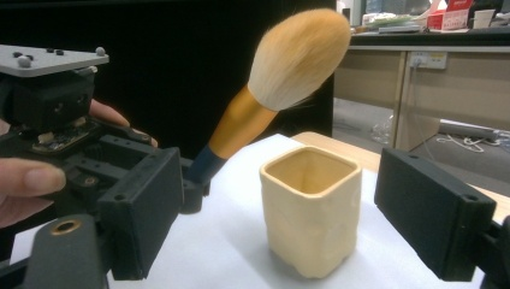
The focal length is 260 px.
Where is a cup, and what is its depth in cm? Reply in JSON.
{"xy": [310, 178], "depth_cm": 31.4}
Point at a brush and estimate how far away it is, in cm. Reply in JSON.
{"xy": [302, 48], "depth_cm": 10.9}
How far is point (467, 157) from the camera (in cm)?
165.0
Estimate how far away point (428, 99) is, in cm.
142.4
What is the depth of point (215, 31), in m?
0.738
